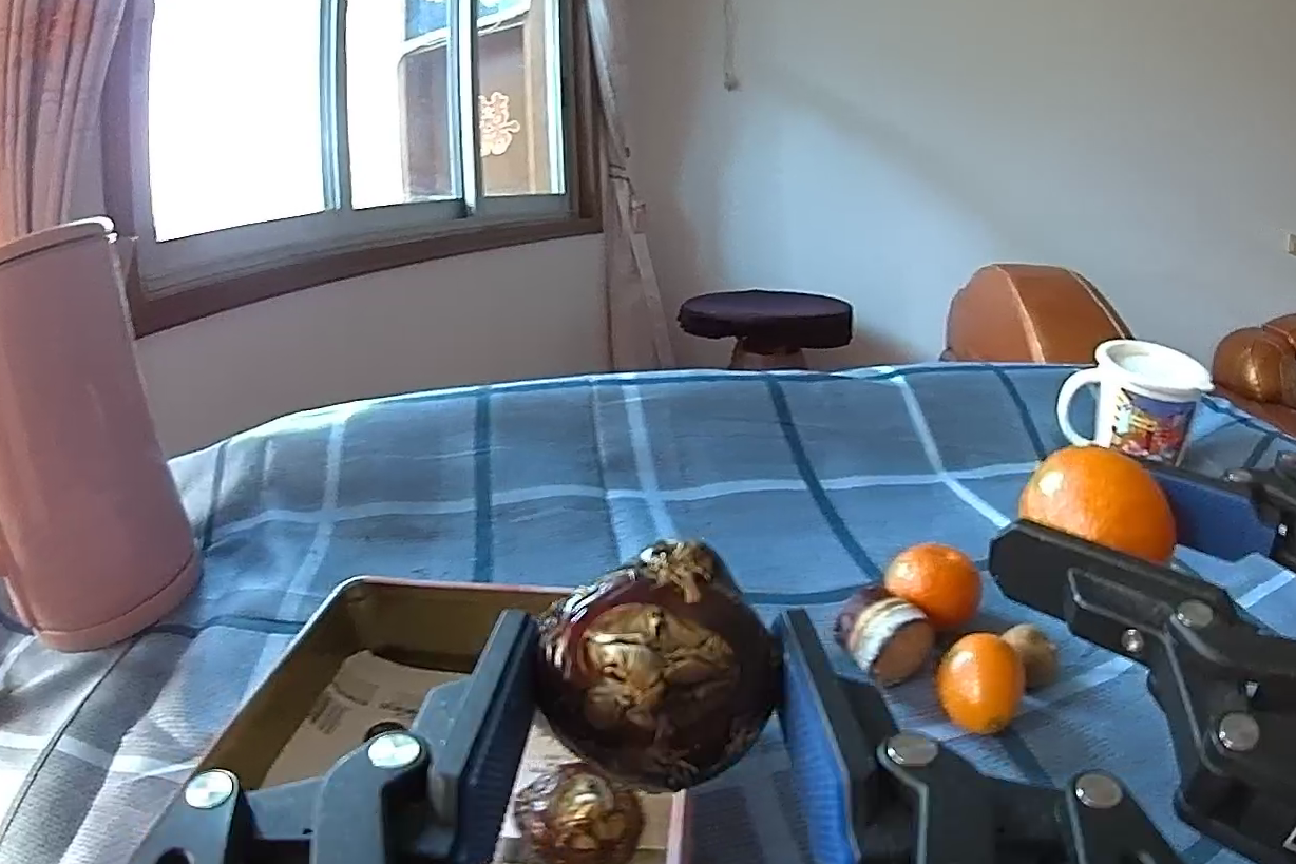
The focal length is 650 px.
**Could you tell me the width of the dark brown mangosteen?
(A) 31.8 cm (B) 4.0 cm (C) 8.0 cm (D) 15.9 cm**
B

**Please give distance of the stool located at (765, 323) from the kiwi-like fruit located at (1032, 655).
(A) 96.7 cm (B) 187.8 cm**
B

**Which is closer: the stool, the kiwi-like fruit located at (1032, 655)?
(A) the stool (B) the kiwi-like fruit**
B

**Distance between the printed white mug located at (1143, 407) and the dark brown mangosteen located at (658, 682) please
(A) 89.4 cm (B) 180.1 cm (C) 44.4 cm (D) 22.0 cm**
C

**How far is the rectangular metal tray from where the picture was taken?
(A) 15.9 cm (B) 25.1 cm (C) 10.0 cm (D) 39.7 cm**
B

